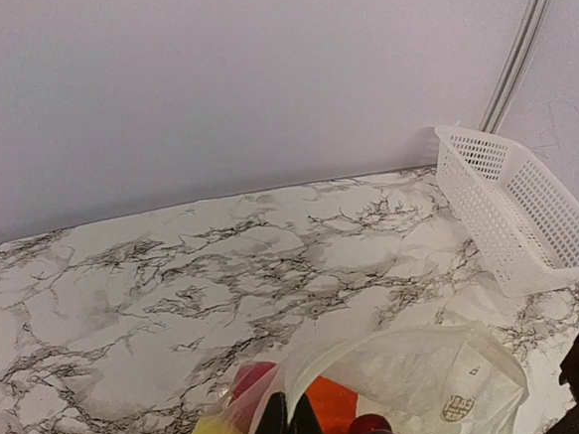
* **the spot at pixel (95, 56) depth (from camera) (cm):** 30.0
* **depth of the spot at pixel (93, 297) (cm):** 33.0
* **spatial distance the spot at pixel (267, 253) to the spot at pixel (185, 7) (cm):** 31.1
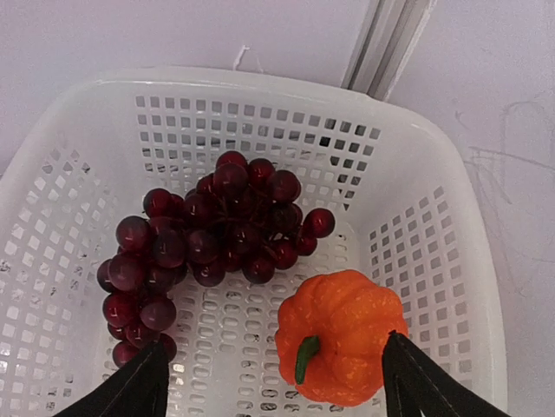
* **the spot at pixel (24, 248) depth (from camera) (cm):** 12.2
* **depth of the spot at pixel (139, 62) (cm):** 19.7
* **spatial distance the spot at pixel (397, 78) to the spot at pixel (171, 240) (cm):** 21.4
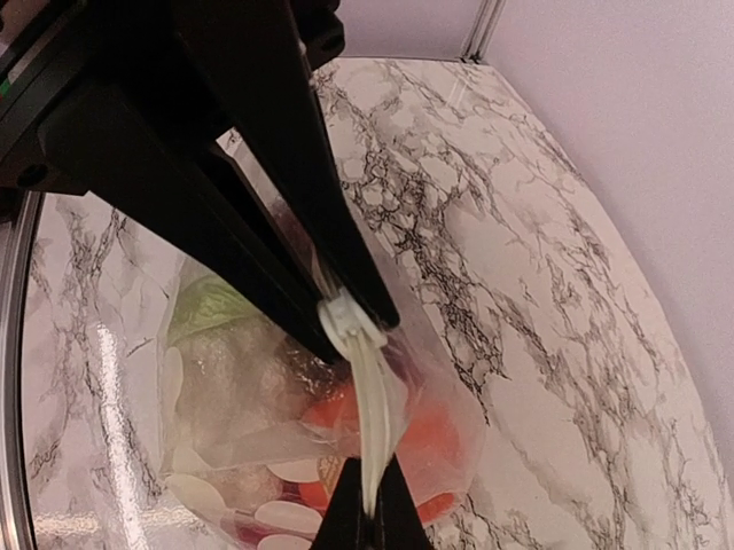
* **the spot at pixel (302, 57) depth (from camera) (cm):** 6.0
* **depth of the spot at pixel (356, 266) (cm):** 7.9
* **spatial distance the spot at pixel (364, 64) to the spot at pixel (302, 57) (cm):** 57.0
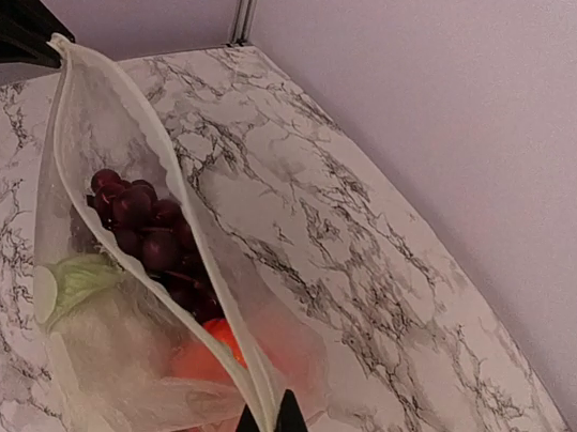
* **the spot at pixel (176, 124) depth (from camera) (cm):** 49.3
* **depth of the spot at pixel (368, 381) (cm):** 33.4
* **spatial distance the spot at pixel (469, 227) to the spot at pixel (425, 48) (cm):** 24.9
